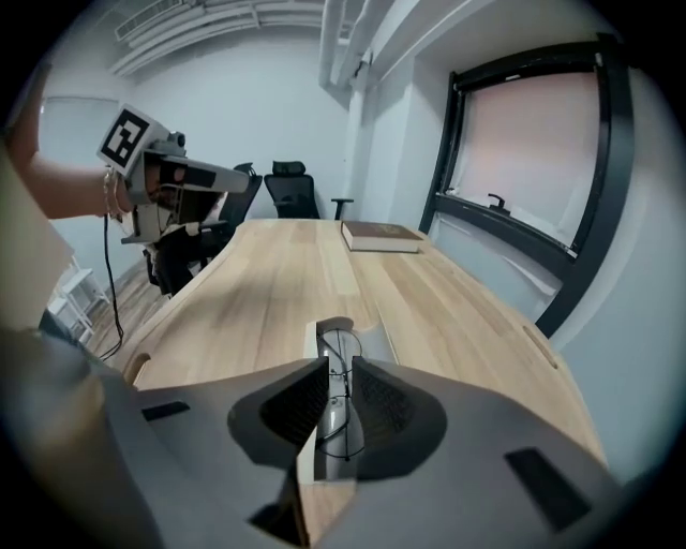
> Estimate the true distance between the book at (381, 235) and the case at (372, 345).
~30.9 cm
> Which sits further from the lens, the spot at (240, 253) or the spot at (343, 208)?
the spot at (343, 208)
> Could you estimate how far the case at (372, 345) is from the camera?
~18.8 cm
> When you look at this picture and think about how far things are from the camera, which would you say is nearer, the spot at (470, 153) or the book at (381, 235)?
the book at (381, 235)
